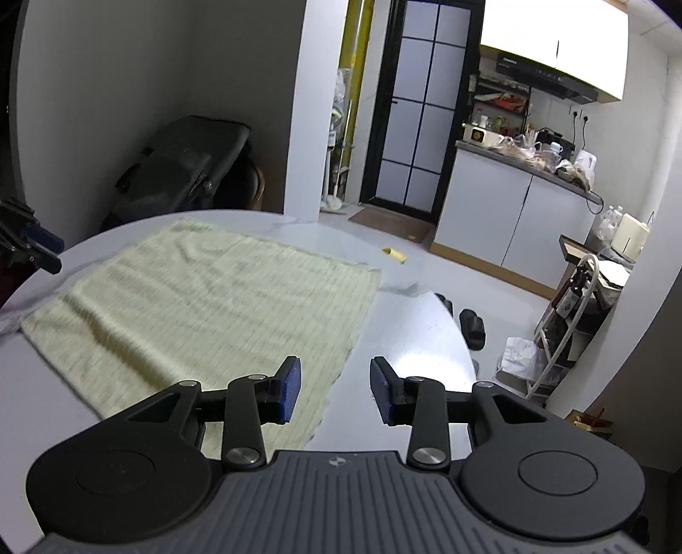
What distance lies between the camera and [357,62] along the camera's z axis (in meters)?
2.014

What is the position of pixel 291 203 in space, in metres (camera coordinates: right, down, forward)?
(-0.149, -0.268, 0.965)

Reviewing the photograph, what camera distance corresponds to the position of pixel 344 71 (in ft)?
6.641

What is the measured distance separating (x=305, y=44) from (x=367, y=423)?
898mm

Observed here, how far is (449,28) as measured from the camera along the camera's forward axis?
1.658 m

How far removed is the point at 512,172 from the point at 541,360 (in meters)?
1.101

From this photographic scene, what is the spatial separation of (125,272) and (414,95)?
7.962 ft

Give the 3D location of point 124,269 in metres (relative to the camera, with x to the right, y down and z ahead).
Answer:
(-0.275, -0.024, 0.338)

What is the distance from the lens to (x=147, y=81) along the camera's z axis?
708mm

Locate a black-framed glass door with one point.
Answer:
(423, 116)

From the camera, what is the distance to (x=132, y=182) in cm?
73.1

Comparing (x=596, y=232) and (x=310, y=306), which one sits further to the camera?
(x=596, y=232)

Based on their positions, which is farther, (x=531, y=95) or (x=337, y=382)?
(x=531, y=95)

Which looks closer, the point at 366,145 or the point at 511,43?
the point at 511,43

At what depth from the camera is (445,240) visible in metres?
1.994

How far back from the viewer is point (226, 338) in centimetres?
27.7

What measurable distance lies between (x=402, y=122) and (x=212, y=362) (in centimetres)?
247.3

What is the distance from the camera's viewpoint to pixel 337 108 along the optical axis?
7.018 feet
